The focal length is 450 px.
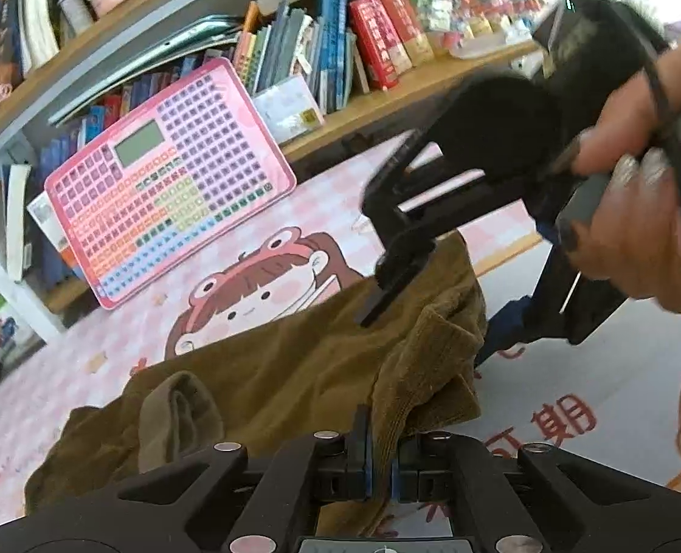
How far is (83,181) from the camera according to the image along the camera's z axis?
21.20 inches

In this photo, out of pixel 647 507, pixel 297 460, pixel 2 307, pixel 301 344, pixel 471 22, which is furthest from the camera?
pixel 2 307

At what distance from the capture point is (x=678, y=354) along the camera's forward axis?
0.600ft

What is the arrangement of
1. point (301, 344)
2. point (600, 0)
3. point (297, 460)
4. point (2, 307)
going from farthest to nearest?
point (2, 307) > point (301, 344) > point (600, 0) > point (297, 460)

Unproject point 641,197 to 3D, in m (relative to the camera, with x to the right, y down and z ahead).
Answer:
(0.083, -0.024, 0.106)

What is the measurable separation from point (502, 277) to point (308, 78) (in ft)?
1.44

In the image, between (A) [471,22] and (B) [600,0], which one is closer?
(B) [600,0]

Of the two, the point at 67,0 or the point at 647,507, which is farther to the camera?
the point at 67,0

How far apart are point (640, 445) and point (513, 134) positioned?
14.7 cm

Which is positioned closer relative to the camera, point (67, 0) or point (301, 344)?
point (301, 344)

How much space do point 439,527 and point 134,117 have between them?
579 millimetres

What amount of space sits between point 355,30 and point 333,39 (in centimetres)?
3.3

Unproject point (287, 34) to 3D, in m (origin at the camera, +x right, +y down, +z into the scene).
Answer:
(-0.078, -0.329, 0.556)

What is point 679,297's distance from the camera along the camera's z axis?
0.10 metres

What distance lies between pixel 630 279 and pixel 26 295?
0.72 metres

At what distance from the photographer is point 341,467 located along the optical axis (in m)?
0.09

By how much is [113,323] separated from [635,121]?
57.1cm

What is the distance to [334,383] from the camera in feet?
0.83

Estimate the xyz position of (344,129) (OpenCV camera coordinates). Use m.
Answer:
(0.003, -0.193, 0.576)

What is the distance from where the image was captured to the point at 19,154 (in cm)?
70.2

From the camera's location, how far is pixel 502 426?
207 millimetres

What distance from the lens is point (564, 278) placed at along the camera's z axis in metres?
0.18

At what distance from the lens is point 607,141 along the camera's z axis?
11.7 centimetres
